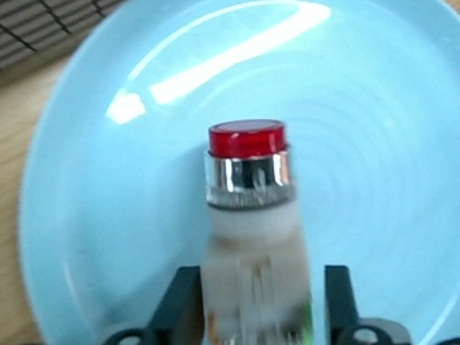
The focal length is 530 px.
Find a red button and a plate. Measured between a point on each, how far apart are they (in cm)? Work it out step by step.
Red button: at (243, 138), depth ~ 14.3 cm
Plate: at (318, 39), depth ~ 20.7 cm
Difference across the image ~ 4.1 cm
Depth difference = 20.7 - 14.3 = 6.4 cm
Straight-line distance = sqrt(difference across the image**2 + depth difference**2) = sqrt(4.1**2 + 6.4**2) = 7.6 cm
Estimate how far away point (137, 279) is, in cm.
18.5
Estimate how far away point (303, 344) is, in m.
0.14
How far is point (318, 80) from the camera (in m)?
0.21
